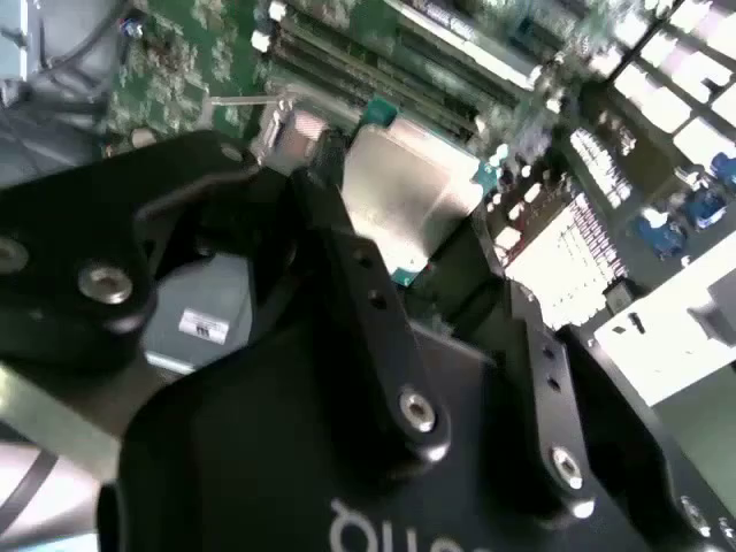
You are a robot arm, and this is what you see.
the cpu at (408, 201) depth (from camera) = 147 millimetres.
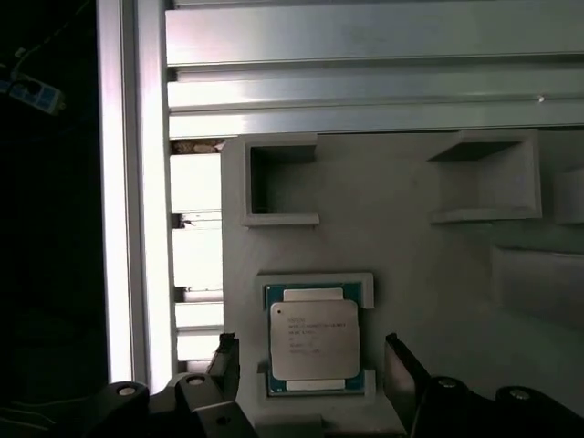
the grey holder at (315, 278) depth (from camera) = 176 millimetres.
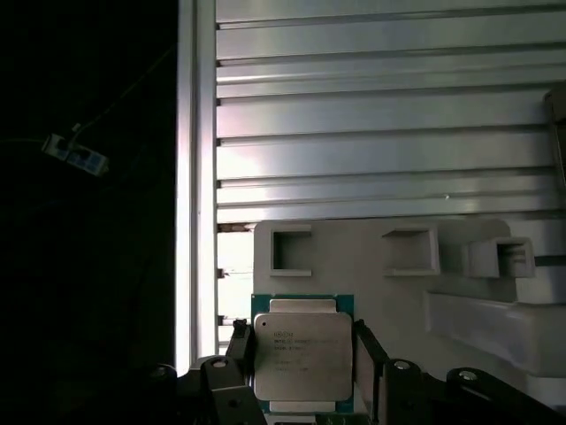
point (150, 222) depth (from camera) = 1151 millimetres.
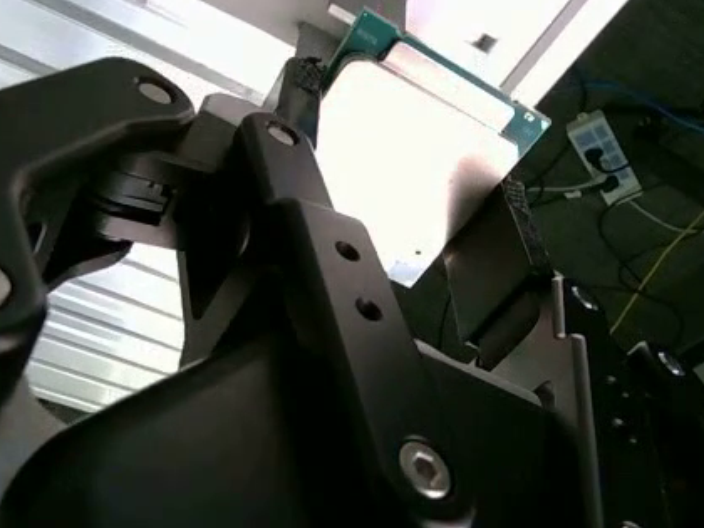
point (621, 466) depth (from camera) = 85 millimetres.
